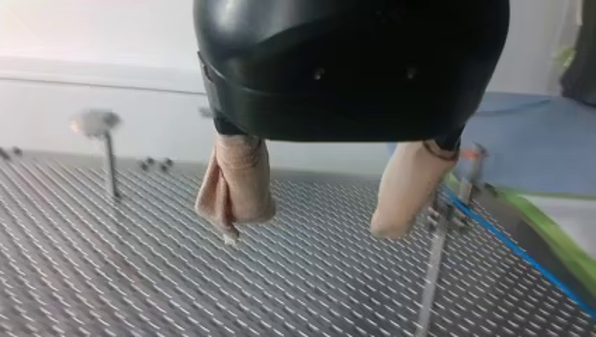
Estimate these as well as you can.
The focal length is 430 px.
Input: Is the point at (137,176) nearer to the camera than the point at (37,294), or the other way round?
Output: Should be the point at (37,294).
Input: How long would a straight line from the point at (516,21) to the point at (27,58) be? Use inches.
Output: ~56.8 inches
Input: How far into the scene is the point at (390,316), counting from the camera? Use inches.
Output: Roughly 14.9 inches.
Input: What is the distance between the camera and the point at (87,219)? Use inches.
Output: Estimated at 19.8 inches.
